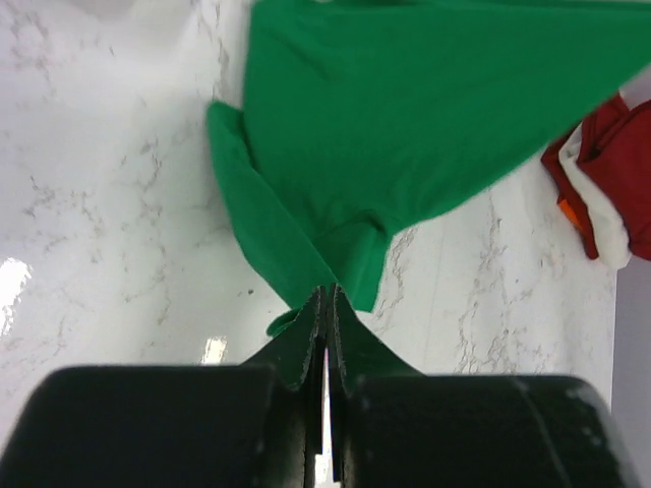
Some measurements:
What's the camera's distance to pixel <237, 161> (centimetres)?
33.0 cm, roughly.
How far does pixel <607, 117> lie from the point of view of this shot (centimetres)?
Roughly 66.5 cm.
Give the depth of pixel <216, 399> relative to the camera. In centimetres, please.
3.2 cm from the camera.
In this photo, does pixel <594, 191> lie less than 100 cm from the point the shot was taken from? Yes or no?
yes
